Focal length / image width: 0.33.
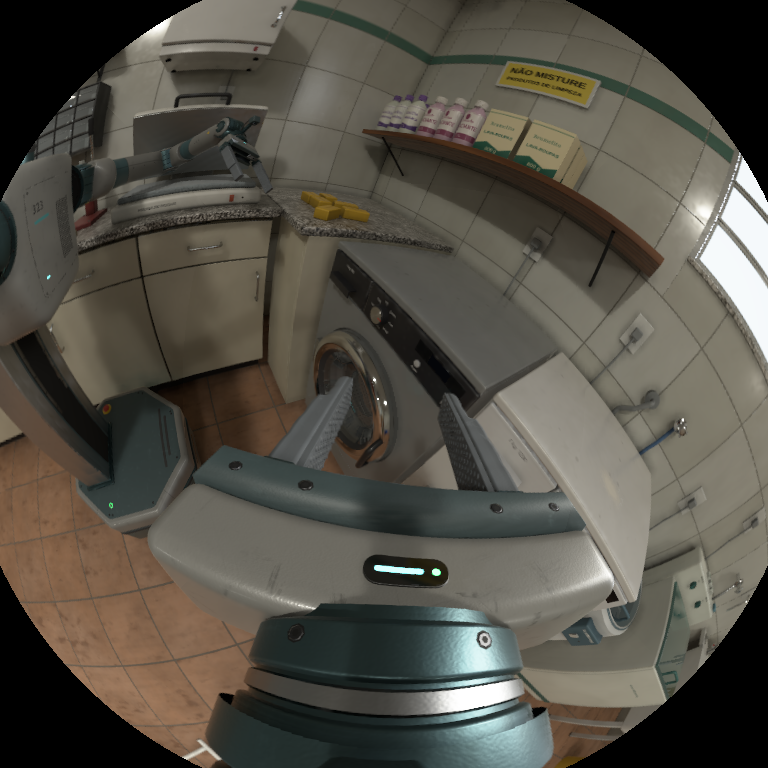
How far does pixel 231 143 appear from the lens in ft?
1.14

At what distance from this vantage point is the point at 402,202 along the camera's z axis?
3.784 feet

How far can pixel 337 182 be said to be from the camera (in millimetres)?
1132

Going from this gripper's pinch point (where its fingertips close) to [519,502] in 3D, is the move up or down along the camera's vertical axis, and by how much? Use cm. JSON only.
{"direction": "down", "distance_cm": 2.7}

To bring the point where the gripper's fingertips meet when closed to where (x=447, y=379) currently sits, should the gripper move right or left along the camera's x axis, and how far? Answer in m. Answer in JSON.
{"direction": "right", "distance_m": 0.116}

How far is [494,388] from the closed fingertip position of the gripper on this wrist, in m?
0.35

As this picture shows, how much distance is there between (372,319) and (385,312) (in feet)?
0.14

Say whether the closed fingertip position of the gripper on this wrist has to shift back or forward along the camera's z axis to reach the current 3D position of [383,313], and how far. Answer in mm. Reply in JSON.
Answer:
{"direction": "forward", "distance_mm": 375}

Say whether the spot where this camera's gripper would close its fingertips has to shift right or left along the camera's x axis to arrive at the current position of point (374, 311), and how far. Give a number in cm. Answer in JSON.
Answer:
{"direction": "left", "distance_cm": 3.3}

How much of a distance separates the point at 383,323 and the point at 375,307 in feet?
0.14

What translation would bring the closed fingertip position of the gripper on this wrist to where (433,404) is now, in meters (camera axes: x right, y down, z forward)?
(0.099, 0.033, 0.347)

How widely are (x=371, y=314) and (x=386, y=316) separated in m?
0.04

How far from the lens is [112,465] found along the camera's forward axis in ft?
1.61

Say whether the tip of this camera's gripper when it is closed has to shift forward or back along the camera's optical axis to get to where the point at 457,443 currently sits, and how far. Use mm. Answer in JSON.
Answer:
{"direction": "back", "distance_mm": 65}

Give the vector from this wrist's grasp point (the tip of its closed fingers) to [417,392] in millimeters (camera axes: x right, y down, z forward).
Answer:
(67, 7, 379)

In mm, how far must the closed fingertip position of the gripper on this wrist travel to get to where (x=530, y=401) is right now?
386

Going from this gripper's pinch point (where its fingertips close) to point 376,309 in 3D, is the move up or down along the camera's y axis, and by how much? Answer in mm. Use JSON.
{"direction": "up", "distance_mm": 189}

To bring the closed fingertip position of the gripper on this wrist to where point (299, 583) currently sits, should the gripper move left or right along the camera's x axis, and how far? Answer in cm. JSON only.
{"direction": "left", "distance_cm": 2.7}

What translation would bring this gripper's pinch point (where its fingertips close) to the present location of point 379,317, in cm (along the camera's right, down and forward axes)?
(-2.1, -16.9, 38.1)

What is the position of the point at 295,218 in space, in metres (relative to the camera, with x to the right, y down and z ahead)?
(-0.274, -0.513, 0.647)
